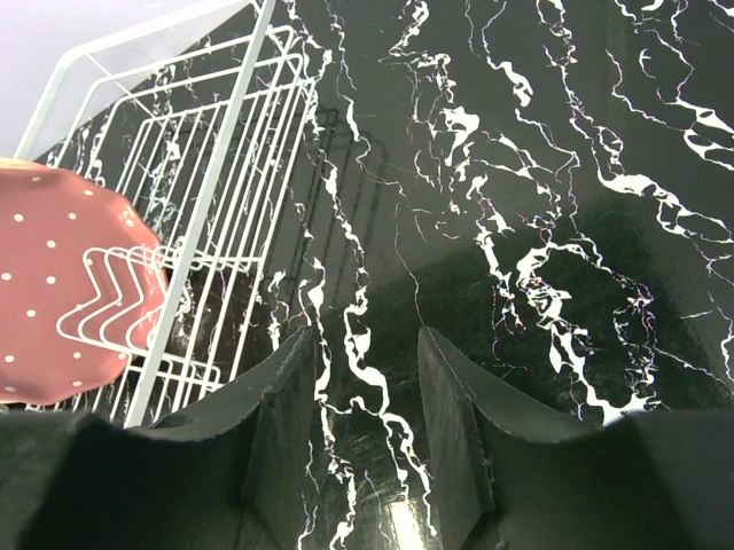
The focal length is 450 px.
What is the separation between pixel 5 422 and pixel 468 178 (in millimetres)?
346

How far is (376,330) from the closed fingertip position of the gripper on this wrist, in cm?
19.4

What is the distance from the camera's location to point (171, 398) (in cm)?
41.1

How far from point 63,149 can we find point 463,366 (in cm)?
76.5

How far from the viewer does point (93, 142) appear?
0.65m

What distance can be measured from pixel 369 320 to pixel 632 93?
0.820ft

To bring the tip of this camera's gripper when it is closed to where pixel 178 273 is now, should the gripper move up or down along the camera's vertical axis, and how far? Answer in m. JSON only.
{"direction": "up", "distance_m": 0.024}

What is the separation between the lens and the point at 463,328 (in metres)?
0.31

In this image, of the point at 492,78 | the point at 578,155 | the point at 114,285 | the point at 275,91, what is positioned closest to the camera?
the point at 578,155

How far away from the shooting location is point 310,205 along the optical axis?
1.365 ft

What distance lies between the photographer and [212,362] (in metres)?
0.40

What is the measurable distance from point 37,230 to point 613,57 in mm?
479

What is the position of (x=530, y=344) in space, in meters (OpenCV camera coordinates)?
(0.103, 0.042, 0.290)

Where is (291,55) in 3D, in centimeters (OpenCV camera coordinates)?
(-8.9, -25.0, 49.7)

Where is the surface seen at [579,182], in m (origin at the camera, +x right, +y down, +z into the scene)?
(0.145, -0.068, 0.310)

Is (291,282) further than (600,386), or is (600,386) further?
(291,282)

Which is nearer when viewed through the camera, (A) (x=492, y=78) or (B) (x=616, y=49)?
(B) (x=616, y=49)

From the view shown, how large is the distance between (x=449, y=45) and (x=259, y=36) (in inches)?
6.73

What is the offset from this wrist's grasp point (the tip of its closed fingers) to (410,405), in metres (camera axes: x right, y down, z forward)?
(0.028, 0.068, 0.163)

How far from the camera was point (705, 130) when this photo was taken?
285mm

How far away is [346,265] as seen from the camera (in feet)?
1.23

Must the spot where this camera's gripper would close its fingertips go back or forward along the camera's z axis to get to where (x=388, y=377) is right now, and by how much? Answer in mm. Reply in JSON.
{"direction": "forward", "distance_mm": 176}

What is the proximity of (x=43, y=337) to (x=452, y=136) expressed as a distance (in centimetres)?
38.2

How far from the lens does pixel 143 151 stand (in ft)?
1.90

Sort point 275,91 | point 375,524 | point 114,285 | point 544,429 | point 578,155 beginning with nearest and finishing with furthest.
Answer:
point 544,429
point 375,524
point 578,155
point 114,285
point 275,91

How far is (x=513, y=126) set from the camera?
348 millimetres
